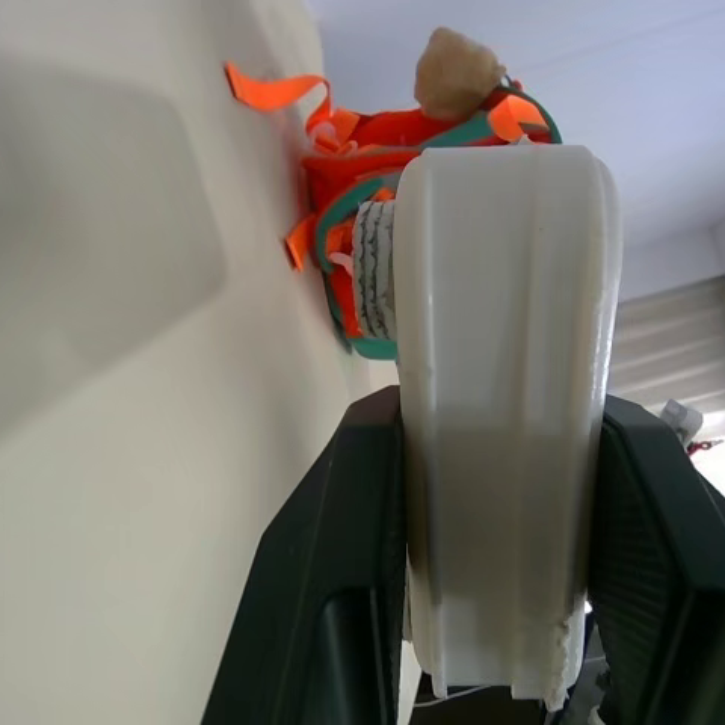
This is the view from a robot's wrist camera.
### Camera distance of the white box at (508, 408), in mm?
75

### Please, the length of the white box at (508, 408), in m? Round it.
0.08

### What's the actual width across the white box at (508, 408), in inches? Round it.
1

